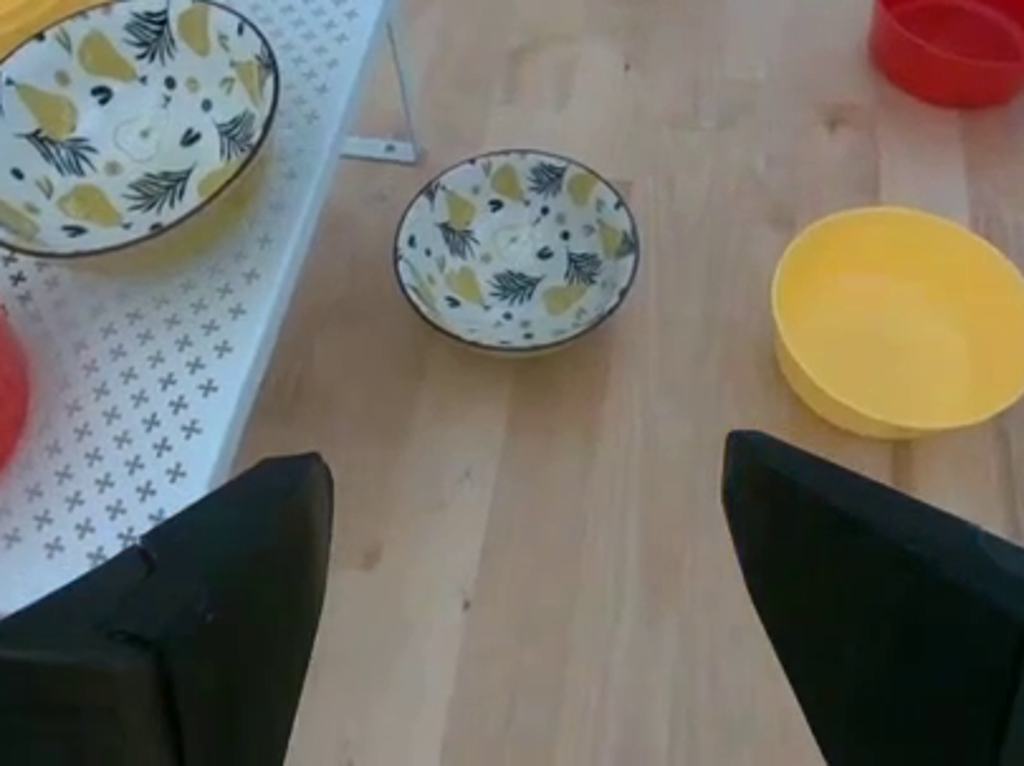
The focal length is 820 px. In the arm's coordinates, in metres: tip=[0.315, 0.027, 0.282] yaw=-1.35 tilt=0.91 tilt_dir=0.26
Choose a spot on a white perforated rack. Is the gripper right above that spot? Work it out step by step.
White perforated rack: at (178, 403)
Where the gripper would land: (514, 713)
Offset right in the picture ~ -0.114 m
Offset up in the picture ~ 0.086 m
Picture right, in the arm's axes = (cos(yaw), sin(yaw)) = (cos(-1.35), sin(-1.35)) = (0.219, -0.976)
Picture up, in the arm's axes = (-sin(yaw), cos(yaw)) = (0.976, 0.219)
Move = offset right * picture right + offset up * picture up = -0.114 * (0.219, -0.976) + 0.086 * (0.976, 0.219) = (0.059, 0.130) m
Target = tip + move = (0.315, 0.027) + (0.059, 0.130) = (0.374, 0.157) m
Length of the move = sqrt(0.059**2 + 0.130**2) = 0.143 m
Lined up (within 0.02 m)? 0.143 >= 0.02, so no
